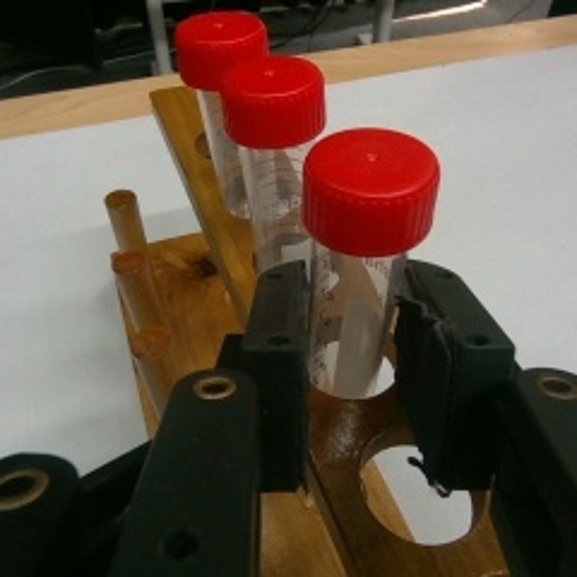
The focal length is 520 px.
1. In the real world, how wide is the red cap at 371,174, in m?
The red cap at 371,174: about 0.018m.
